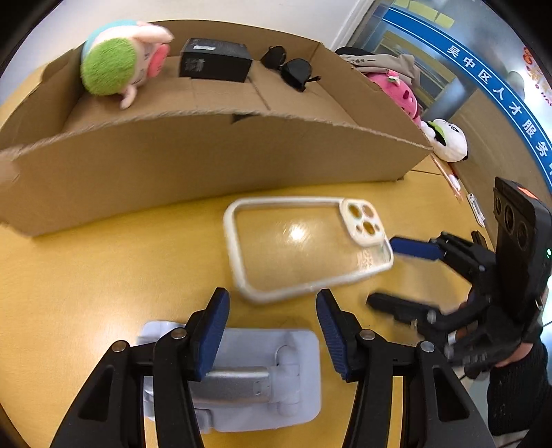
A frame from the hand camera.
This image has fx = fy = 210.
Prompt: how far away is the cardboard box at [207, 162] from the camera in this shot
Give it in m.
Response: 0.111m

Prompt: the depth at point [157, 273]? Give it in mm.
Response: 123mm

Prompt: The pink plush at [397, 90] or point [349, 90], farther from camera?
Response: the pink plush at [397, 90]

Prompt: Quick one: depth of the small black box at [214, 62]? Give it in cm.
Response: 20.9cm

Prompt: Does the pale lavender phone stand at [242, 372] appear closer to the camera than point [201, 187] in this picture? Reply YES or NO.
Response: YES

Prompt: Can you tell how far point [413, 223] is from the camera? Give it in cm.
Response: 24.3cm

